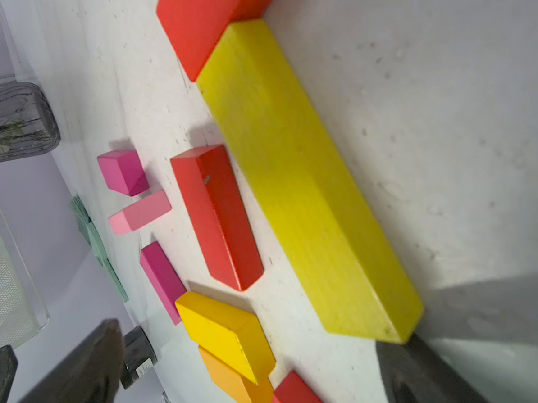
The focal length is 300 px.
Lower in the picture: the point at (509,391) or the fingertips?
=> the point at (509,391)
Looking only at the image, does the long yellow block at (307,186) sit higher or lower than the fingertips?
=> higher
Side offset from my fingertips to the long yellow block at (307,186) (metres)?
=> 0.015 m right
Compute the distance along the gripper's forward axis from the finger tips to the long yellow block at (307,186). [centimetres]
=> 0.7 cm
